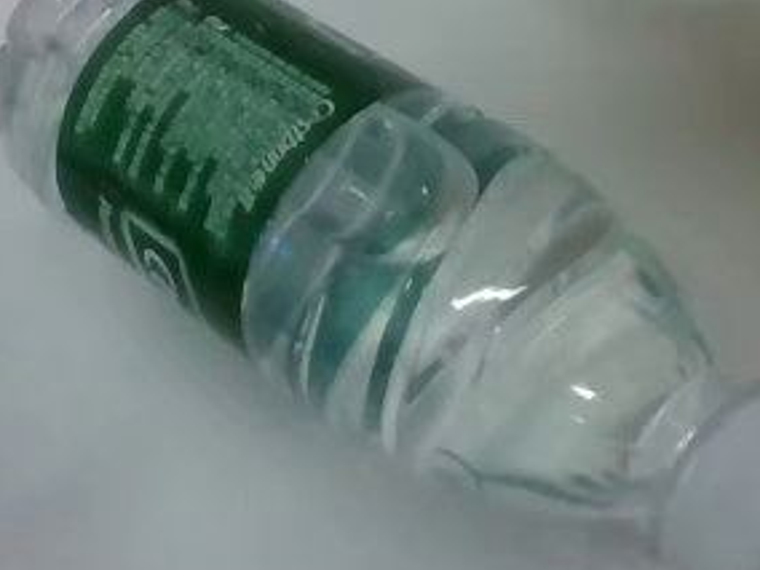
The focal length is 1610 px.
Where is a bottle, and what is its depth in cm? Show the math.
Position in the image: (408, 266)
Edge pixels: (342, 430), (512, 133)
Apparent span = sqrt((512 - 342)**2 + (430 - 133)**2) = 342 px
Actual span ~ 5.7 cm
Distance from the camera = focal length * actual span / apparent span = 1610 * 5.7 / 342 = 26.8 cm
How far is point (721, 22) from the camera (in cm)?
33.4
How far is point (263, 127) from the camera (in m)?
0.275
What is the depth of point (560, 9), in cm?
34.9
